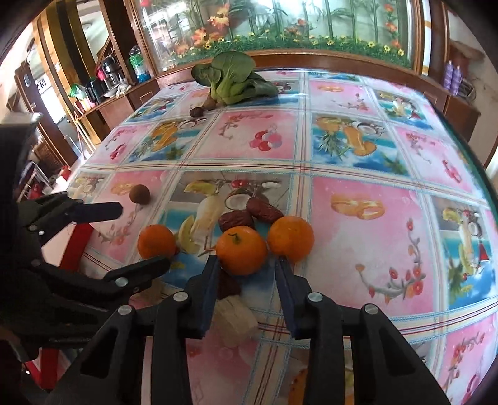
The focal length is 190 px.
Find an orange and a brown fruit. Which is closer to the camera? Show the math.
Orange: pixel (291, 236), depth ≈ 12.2 cm
Brown fruit: pixel (139, 193), depth ≈ 19.0 cm
Compare the depths: 12.2 < 19.0
Closer to the camera: orange
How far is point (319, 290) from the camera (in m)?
0.120
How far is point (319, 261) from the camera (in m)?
0.132
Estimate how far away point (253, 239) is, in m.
0.123
